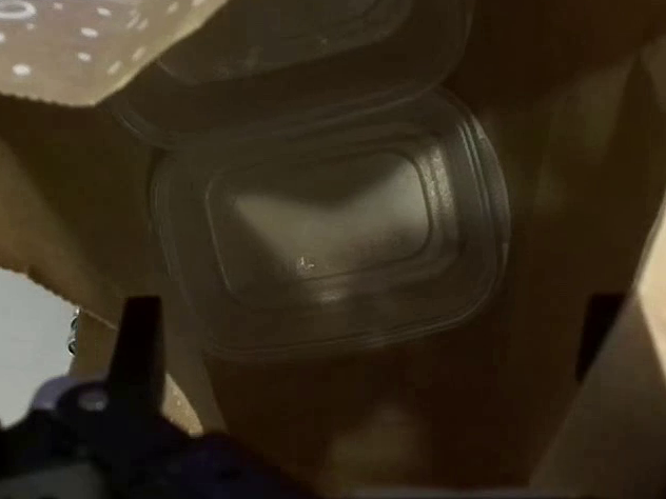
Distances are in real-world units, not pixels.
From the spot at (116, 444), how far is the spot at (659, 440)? 8.6 cm
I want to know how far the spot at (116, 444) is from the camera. 10.2 cm
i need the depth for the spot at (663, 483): 12.8 cm
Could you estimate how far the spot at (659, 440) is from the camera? 13.1 cm
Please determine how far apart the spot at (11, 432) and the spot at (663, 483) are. 10.1 cm
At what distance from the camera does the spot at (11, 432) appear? 11.0 cm
